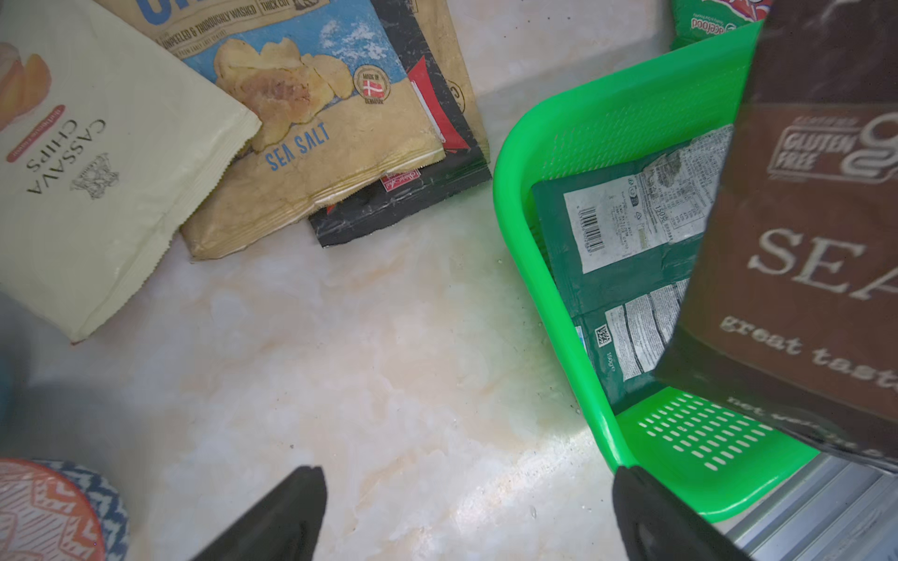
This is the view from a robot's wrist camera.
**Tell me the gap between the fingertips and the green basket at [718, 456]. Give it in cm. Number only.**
21.2

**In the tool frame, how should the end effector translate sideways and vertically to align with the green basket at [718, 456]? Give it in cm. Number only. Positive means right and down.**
17.3, 9.5

